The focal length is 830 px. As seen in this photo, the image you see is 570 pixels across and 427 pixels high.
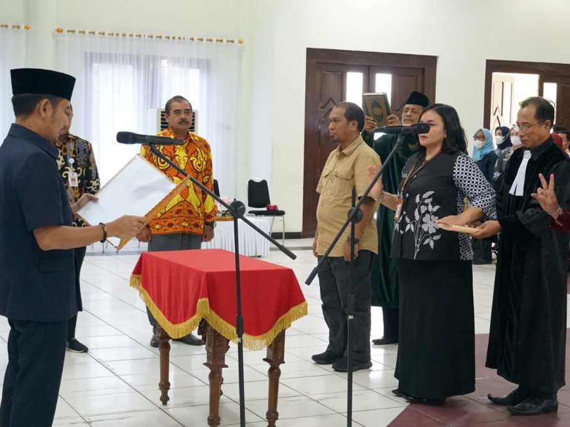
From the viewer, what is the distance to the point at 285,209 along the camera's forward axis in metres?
11.8

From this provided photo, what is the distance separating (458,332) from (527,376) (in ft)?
1.36

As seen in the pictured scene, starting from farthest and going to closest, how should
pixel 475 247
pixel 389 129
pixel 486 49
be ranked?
1. pixel 486 49
2. pixel 475 247
3. pixel 389 129

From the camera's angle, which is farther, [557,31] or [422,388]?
[557,31]

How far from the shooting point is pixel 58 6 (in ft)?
37.5

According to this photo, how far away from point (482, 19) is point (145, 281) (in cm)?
943

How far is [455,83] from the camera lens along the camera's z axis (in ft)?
40.6

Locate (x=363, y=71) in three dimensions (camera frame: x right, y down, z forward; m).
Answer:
(1.15, -2.06, 12.11)

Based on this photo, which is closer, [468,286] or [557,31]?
[468,286]

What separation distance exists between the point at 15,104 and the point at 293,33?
8.96 meters

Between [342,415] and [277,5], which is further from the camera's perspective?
[277,5]

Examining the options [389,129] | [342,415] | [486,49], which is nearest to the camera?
[389,129]

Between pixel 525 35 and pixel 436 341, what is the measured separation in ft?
31.6

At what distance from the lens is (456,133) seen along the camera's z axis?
13.7 feet

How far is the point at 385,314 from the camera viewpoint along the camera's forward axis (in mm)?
5778

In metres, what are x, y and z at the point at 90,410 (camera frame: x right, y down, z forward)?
(-0.97, 0.99, 4.20)

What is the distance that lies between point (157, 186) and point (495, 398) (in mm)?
2151

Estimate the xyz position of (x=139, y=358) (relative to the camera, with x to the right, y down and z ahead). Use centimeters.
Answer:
(-92, 92, 532)

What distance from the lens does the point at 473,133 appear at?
12603 millimetres

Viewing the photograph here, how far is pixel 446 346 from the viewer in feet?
13.7

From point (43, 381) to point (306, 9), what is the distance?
31.0 ft

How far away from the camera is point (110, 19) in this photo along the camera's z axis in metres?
11.7

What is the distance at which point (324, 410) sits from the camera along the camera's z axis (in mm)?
4269
